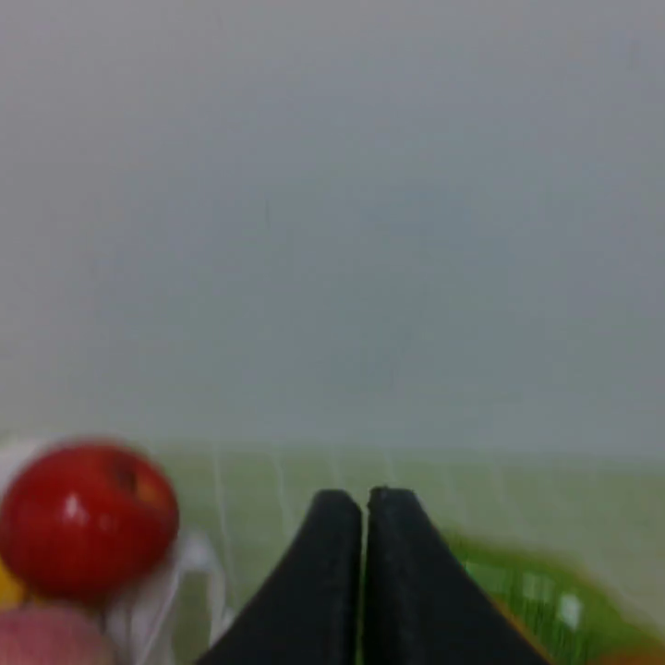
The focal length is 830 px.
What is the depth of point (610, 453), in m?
0.758
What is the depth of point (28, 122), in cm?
48.5
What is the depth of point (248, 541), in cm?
58.8
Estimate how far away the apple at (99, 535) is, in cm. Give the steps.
Physical size ≈ 7.1 cm
Opposite edges: (29, 465), (142, 578)
Size in the image = √((142 − 29)² + (578 − 465)²) = 160 px
Depth = focal length × physical size ÷ size in the image = 830 × 7.1 ÷ 160 = 36.8 cm
